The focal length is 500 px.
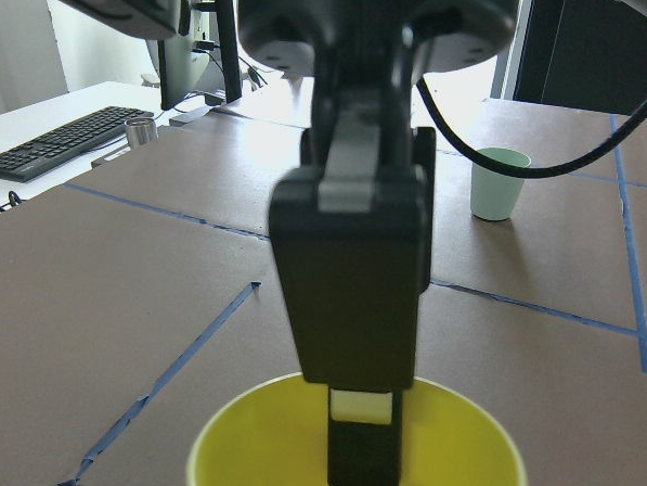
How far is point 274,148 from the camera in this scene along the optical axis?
36.11 inches

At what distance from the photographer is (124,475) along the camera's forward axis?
0.364 m

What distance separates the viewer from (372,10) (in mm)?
123

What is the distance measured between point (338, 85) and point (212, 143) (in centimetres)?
83.6

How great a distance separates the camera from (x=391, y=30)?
0.126 meters

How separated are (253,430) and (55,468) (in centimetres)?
27.6

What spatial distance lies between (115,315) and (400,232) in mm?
478

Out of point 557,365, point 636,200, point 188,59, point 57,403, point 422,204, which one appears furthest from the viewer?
point 188,59

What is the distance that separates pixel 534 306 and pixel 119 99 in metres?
1.312

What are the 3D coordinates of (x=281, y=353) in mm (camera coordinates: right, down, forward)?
(-40, 104, 473)

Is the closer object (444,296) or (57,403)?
(57,403)

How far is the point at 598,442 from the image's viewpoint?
39.4cm

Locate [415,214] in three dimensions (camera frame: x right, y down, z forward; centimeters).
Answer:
(1.9, -0.6, 10.2)

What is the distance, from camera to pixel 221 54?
115.8cm

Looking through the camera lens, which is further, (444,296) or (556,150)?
(556,150)

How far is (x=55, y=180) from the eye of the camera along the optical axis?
0.994m

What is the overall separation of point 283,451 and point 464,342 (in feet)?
1.131

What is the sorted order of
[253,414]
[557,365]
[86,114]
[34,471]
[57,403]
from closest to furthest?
[253,414] → [34,471] → [57,403] → [557,365] → [86,114]

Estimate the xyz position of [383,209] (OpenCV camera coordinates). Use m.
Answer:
(0.012, -0.007, 0.104)

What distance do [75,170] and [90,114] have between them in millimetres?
319

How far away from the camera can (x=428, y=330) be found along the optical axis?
19.79 inches

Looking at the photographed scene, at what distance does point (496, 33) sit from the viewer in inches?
5.33

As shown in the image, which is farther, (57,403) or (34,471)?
(57,403)
